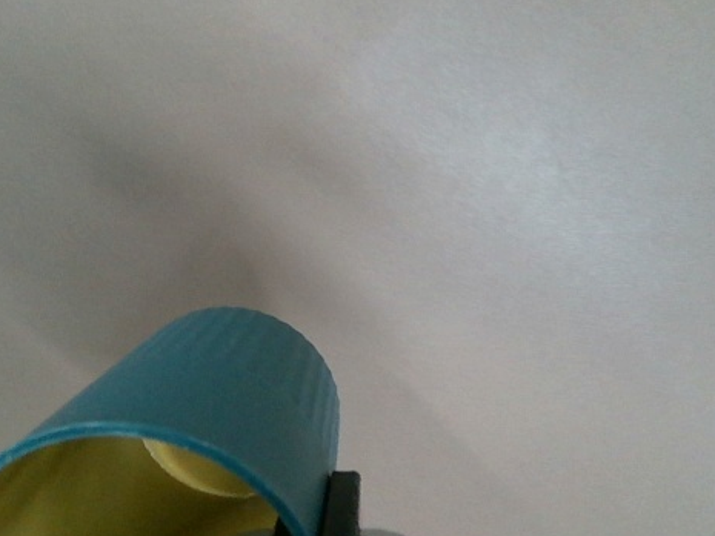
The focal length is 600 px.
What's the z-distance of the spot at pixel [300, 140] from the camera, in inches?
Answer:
I'd estimate 10.5in.
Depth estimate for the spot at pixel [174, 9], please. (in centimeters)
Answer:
About 25.5cm.
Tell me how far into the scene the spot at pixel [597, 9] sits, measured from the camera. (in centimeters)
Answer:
It's 25.1cm away.
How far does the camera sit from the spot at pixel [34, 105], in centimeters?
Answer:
The camera is 26.5cm from the spot at pixel [34, 105].
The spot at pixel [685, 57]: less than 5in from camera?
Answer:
No.
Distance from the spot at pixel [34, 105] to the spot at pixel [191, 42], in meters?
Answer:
Somewhere around 0.076m.
